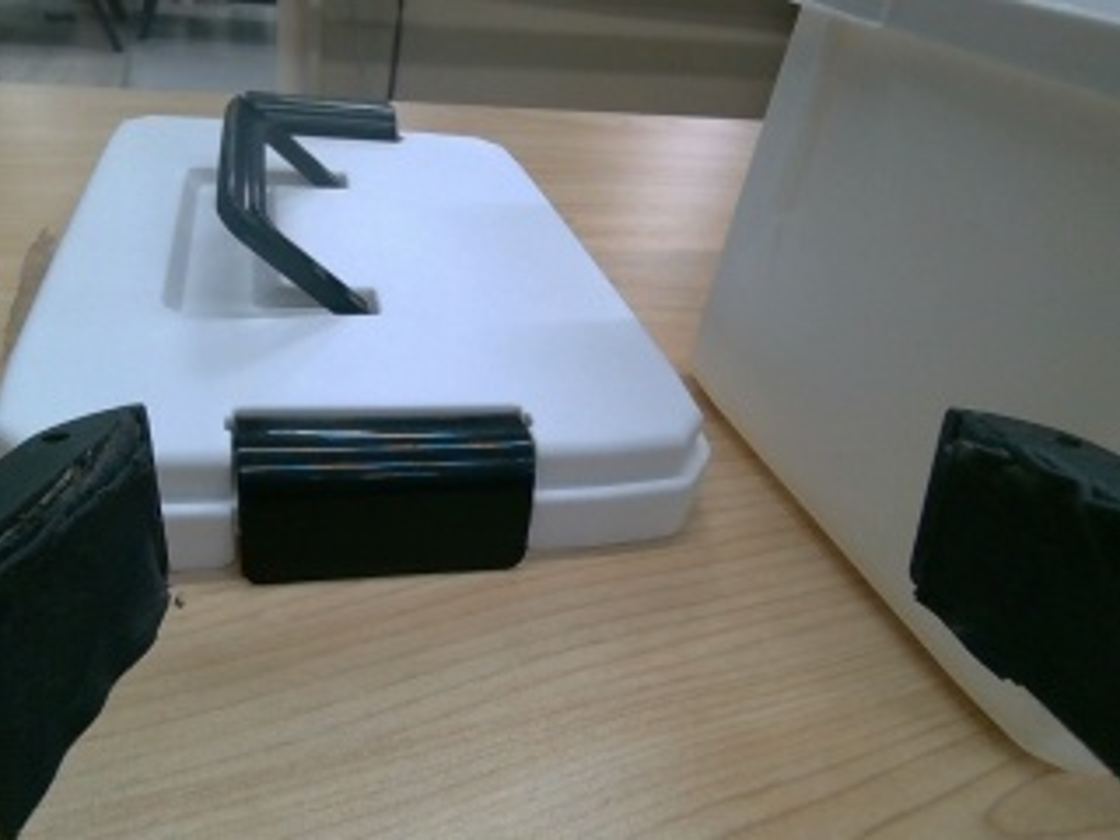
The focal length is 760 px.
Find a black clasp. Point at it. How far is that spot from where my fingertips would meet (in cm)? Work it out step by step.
Where the fingertips would meet: at (523, 470), depth ≈ 11.4 cm
Black clasp: at (383, 495), depth ≈ 16.7 cm
Ahead = object depth - fingertip depth = 16.7 - 11.4 = 5.3 cm
Right of the fingertips ≈ -2.6 cm
Down from the fingertips ≈ 0.9 cm
Distance = √(ahead² + right² + down²) = √(5.3² + (-2.6)² + 0.9²) = 6.0 cm
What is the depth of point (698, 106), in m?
1.704
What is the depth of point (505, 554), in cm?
18.0
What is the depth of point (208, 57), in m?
2.838
